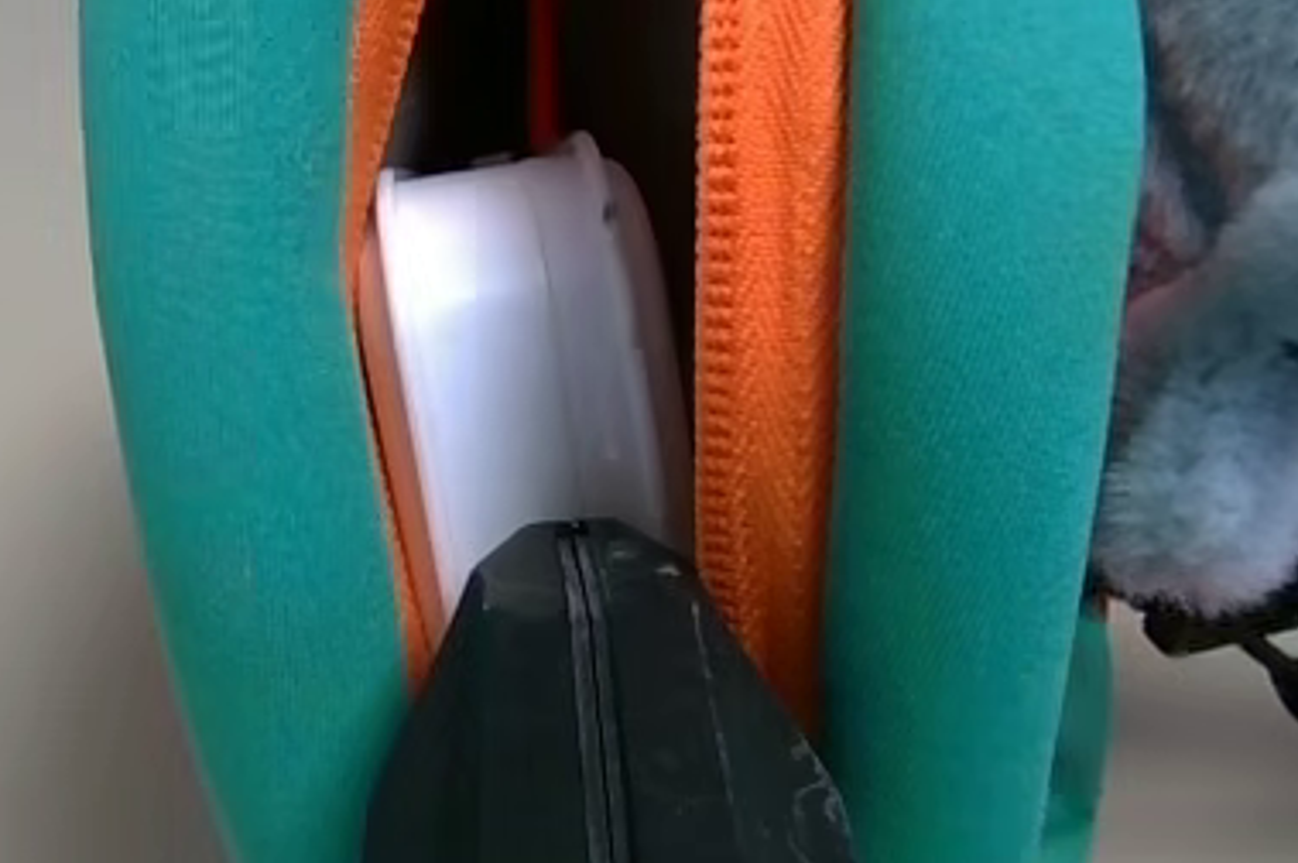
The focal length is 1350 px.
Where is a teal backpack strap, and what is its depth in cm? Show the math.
Location: (998, 94)
Edges: (844, 383), (1111, 383)
Apparent size = 1111 - 844 = 267 px
True size: about 1.9 cm
Distance from the camera = focal length * true size / apparent size = 1350 * 1.9 / 267 = 9.6 cm
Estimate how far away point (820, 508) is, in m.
0.106
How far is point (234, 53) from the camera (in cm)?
9.9
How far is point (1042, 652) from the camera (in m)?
0.101
